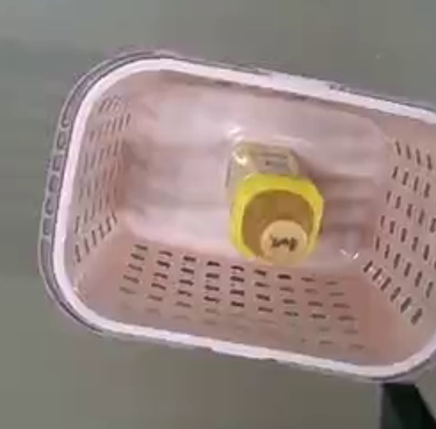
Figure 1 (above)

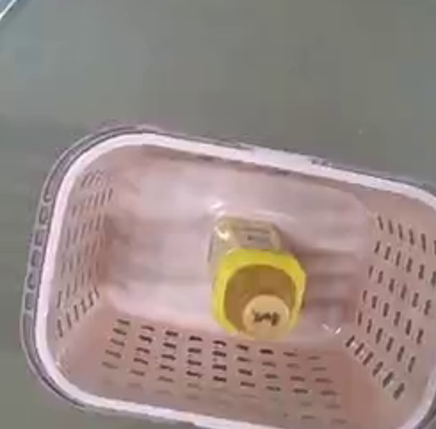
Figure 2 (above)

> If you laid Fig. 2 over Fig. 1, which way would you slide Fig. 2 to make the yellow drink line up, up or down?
up
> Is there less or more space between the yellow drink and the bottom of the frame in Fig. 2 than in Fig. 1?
less
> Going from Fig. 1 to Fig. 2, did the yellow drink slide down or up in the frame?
down
